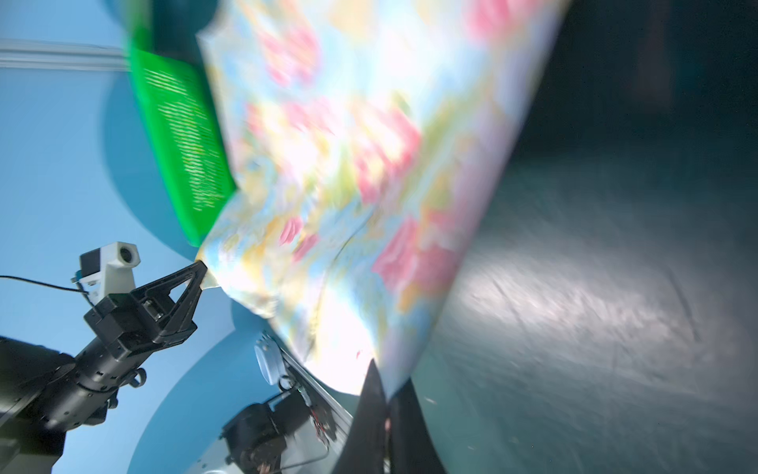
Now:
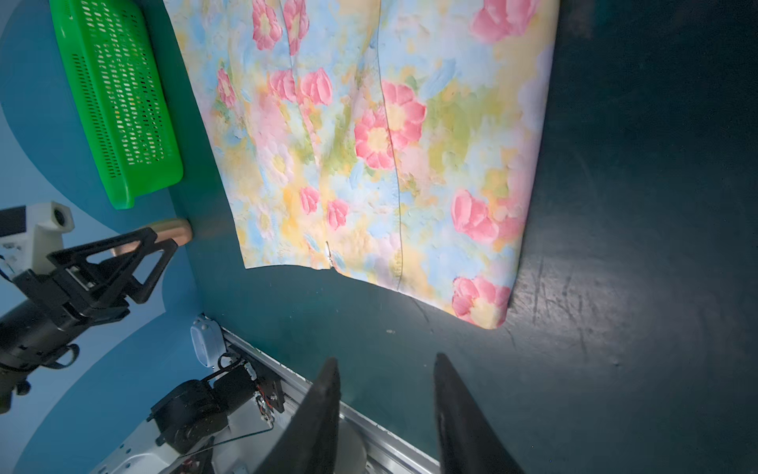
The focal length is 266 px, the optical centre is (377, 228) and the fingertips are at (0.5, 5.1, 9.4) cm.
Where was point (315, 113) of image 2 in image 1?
[323, 144]
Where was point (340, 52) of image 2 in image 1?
[344, 82]
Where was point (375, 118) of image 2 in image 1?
[374, 147]
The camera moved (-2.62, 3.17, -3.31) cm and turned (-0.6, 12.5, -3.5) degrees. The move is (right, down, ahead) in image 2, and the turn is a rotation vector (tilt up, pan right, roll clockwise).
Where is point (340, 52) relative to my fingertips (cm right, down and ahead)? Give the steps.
Match in image 1: (344, 82)
Lens distortion: small
Corrected for the turn = (344, 82) rotated by (0.6, -12.5, 3.5) degrees = (292, 67)
Parallax in x = 292 - 340 = -48 px
Pixels from centre = 292 - 377 = -85 px
Depth = (focal length · move right - pixels from centre · move ahead) / parallax = (266 · (-2.62) - (-85) · (-3.31)) / (-48) = (-696.92 - 281.35) / (-48) = -978.27 / (-48) = 20.4 cm
Right of the camera ≈ -2.9 cm
Down from the camera ≈ -12.6 cm
From the fingertips = (right, down, depth) - fingertips = (-2.9, -12.6, 20.4) - (0.5, 5.1, 9.4) = (-3.4, -17.7, 11.0) cm
Between the fingers? no
